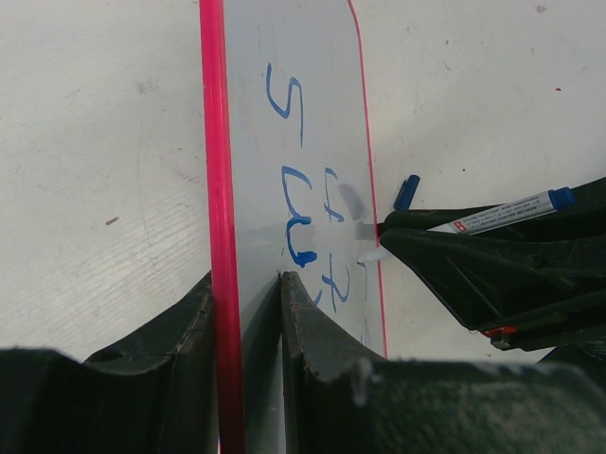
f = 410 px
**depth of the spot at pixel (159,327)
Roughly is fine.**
Roughly 89 millimeters from the viewpoint.

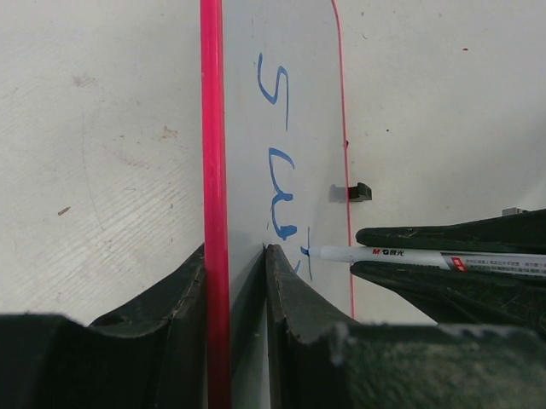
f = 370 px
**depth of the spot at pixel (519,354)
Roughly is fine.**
Roughly 34 millimeters from the viewpoint.

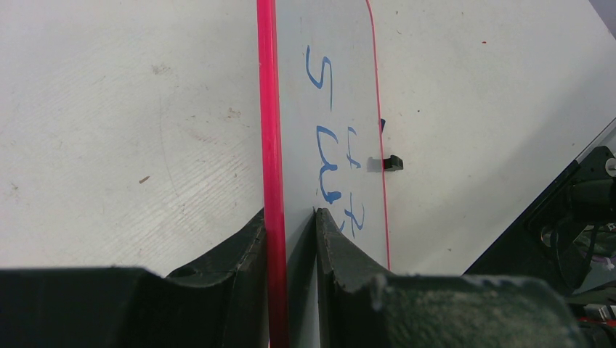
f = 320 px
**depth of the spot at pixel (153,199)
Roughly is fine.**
Roughly 349 millimeters from the viewpoint.

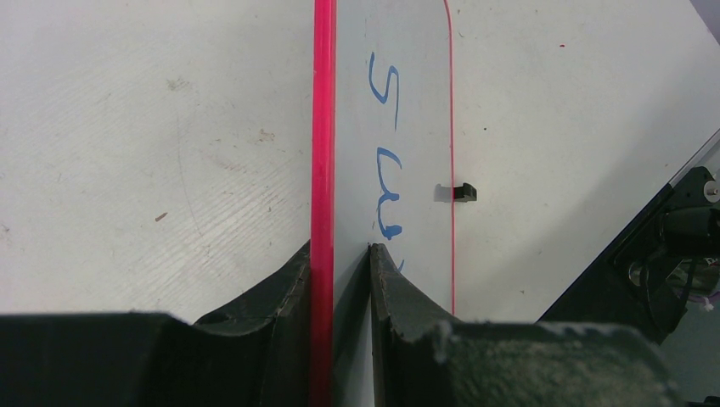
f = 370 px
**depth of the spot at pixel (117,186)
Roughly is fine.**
Roughly 340 millimeters from the viewpoint.

